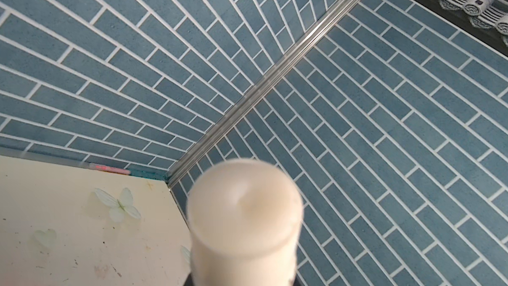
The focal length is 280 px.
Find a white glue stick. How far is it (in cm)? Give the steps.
Pixel: (245, 204)
Edge pixels: (191, 253), (295, 253)
Size in the image = 295 - 191 = 104 px
True size ≈ 2.1 cm
Depth = focal length · true size / size in the image = 280 · 2.1 / 104 = 5.7 cm
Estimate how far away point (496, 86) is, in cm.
61.3
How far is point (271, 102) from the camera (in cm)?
83.0
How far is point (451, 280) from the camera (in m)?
0.567
